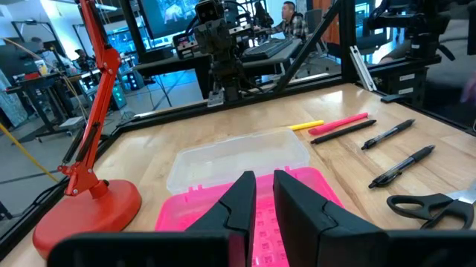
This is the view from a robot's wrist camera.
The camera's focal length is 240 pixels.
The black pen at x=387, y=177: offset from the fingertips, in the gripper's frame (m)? right: 0.188m / down: 0.107m / forward: 0.186m
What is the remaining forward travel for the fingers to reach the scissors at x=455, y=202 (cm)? ~12.6cm
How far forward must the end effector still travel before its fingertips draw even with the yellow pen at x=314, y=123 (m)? ~0.396m
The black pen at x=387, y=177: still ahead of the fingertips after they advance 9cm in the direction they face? yes
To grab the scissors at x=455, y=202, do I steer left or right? right
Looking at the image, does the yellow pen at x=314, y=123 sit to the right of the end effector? yes
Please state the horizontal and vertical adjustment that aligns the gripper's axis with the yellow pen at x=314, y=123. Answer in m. right: 0.149m / down: 0.095m
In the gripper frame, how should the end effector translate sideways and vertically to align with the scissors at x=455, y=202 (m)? right: 0.227m / down: 0.104m
